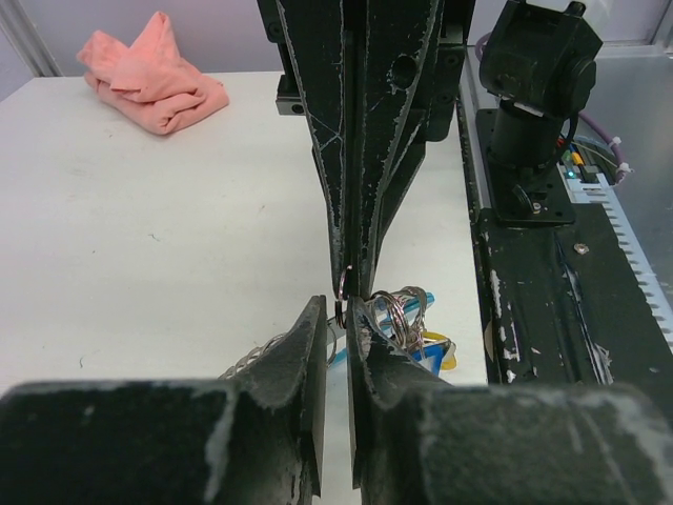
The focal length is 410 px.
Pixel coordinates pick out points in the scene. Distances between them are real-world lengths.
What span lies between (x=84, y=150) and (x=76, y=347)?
12.33 inches

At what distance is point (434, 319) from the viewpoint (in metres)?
0.320

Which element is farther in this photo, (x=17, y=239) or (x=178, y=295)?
(x=17, y=239)

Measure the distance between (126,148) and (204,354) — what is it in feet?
1.119

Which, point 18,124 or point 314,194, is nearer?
point 314,194

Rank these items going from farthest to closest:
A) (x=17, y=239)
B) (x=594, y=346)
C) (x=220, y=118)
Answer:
(x=220, y=118), (x=17, y=239), (x=594, y=346)

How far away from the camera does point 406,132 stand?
151mm

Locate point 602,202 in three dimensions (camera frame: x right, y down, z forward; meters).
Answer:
(0.248, -0.047, 0.389)

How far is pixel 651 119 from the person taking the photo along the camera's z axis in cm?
47.4

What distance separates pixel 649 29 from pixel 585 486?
2.597 feet

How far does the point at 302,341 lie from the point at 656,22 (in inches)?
29.96

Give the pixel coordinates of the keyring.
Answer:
(345, 282)

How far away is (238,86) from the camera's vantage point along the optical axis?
2.014 ft

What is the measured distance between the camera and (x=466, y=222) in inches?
15.28

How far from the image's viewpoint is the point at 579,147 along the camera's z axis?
447 mm

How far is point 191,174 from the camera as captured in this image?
47.3 cm

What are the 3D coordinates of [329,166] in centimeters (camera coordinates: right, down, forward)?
(-0.4, -2.8, 13.5)

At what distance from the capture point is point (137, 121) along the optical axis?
1.788 feet
